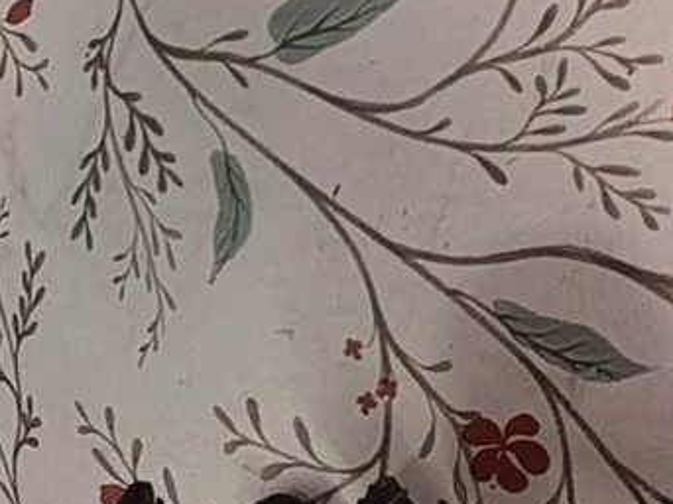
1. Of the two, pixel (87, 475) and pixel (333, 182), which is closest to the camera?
pixel (333, 182)
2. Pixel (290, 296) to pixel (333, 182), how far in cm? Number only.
2.4
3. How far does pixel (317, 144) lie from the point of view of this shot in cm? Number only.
12.8
